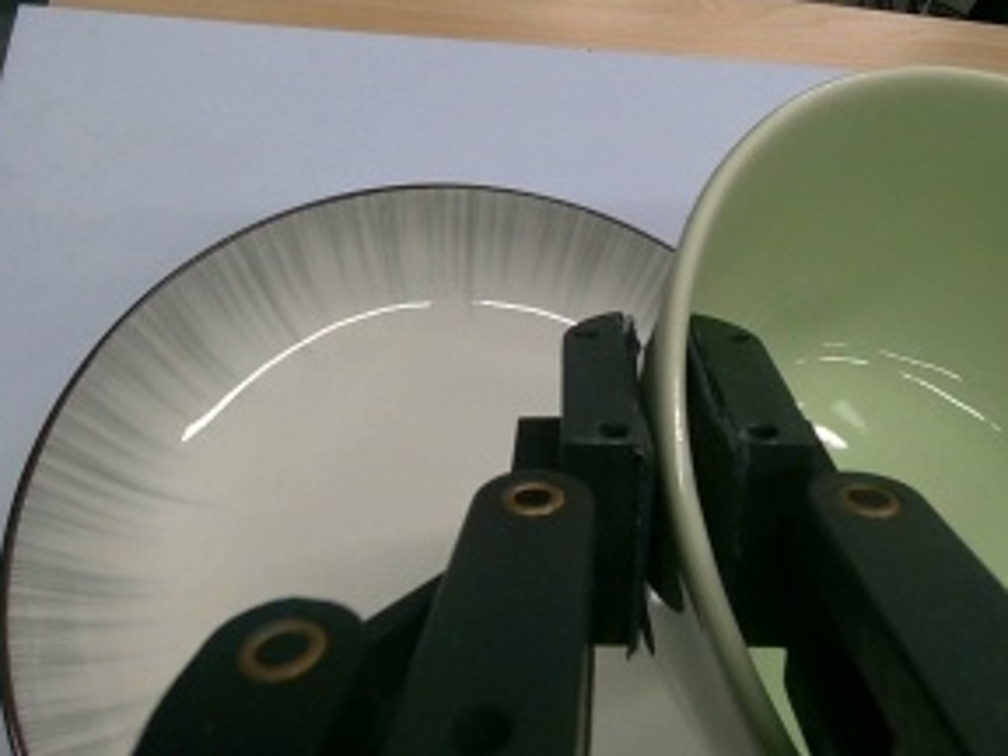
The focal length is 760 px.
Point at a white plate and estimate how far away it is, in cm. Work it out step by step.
Location: (281, 432)
Edges: (0, 595), (637, 236)
Apparent span = sqrt((637 - 0)^2 + (595 - 236)^2) = 731 px
Actual span: about 16.3 cm
Distance from the camera = focal length * actual span / apparent span = 760 * 16.3 / 731 = 16.9 cm
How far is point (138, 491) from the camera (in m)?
0.157
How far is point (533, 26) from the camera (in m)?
0.357
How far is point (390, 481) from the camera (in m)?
0.185
